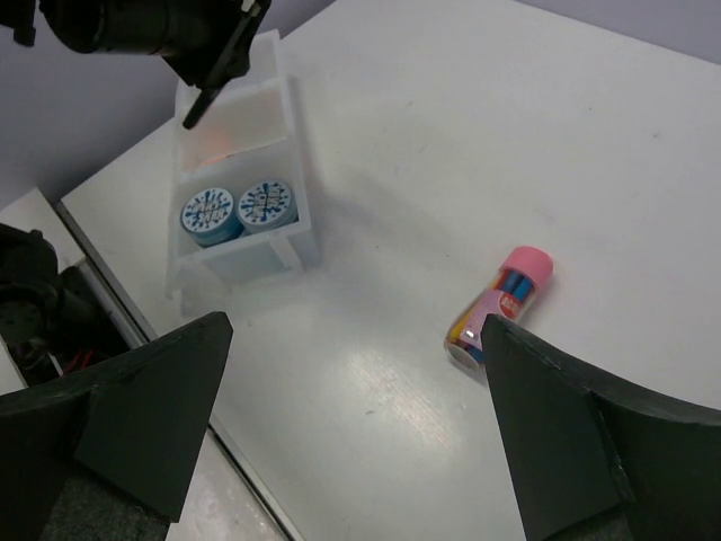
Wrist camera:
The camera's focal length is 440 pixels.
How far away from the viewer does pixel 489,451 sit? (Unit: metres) 0.365m
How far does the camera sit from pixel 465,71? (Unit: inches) 24.2in
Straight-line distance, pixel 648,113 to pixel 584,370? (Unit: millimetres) 548mm
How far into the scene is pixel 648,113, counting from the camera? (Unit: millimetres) 518mm
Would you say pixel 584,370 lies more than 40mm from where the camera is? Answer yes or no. Yes
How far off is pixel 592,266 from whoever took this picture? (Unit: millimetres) 432mm
